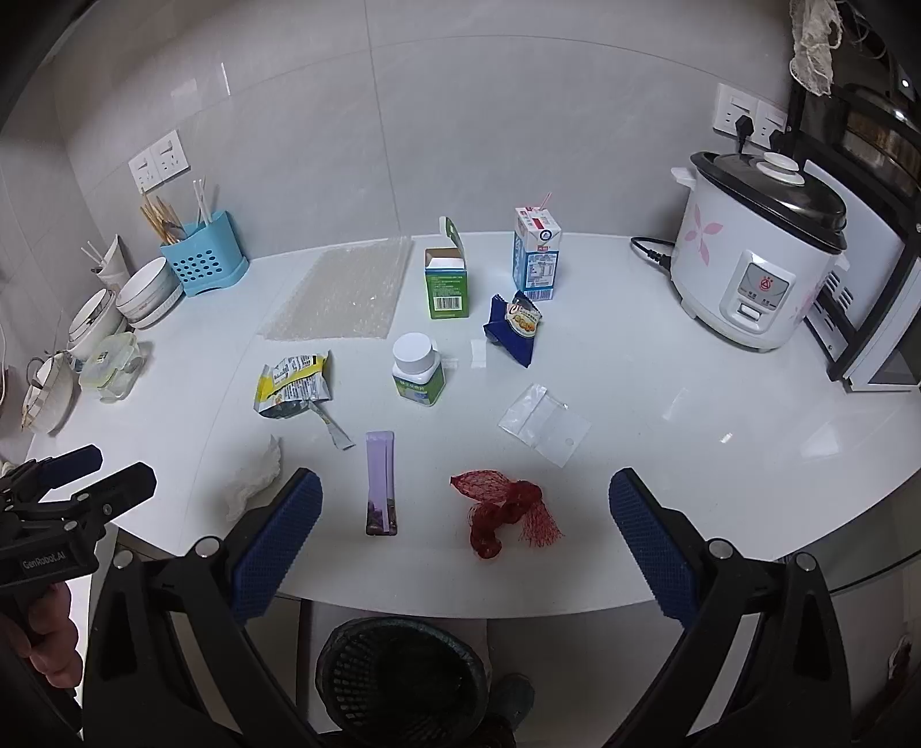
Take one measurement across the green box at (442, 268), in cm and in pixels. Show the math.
Actual size ≈ 4.8 cm
Edges: (423, 270), (466, 266)
Size in pixels = sqrt((466 - 423)^2 + (270 - 266)^2) = 43 px
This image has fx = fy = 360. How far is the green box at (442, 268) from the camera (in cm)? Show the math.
Distance from the camera = focal length * actual size / size in pixels = 360 * 4.8 / 43 = 40.2 cm
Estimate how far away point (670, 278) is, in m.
0.481
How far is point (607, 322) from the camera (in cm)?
42.2
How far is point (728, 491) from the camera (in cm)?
27.3
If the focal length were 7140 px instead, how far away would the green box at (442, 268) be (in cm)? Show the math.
Distance from the camera = focal length * actual size / size in pixels = 7140 * 4.8 / 43 = 797.0 cm
